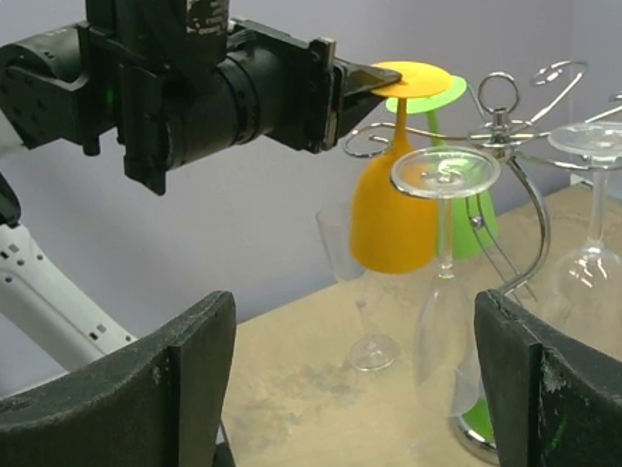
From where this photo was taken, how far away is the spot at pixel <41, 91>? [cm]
around 32.0 cm

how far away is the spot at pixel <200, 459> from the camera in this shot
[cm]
around 11.8 cm

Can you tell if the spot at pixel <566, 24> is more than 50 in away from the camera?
no

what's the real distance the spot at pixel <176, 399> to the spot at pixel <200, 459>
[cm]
around 2.3 cm

